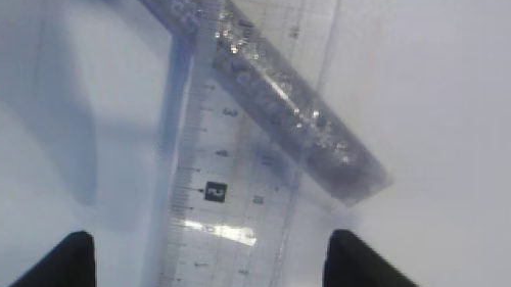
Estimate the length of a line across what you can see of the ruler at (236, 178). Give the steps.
Real size: about 3.2 cm
Edges: (175, 169), (296, 187)
Size in pixels = sqrt((296 - 175)^2 + (187 - 169)^2) = 122 px
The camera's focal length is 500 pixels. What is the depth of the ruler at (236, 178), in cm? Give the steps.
Depth = focal length * real size / size in pixels = 500 * 3.2 / 122 = 13.1 cm
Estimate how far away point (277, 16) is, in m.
0.116
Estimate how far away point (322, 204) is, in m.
0.138
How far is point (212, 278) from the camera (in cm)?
13.6
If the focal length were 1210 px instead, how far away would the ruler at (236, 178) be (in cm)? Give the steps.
Depth = focal length * real size / size in pixels = 1210 * 3.2 / 122 = 31.7 cm
